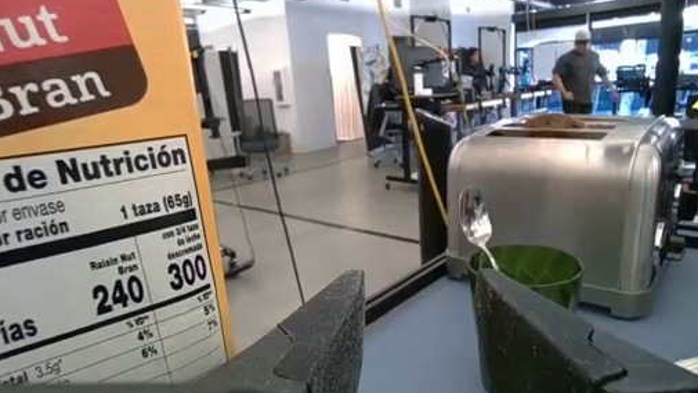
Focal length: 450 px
Question: In the camera's view, which way, left or right, should the toaster at <577, 186> be pushed to move it away from the gripper?
A) left B) right
Answer: B) right

Question: Suppose the picture is shown in a mirror. Does the toaster at <577, 186> then appear on the right?
A) no B) yes
Answer: A) no

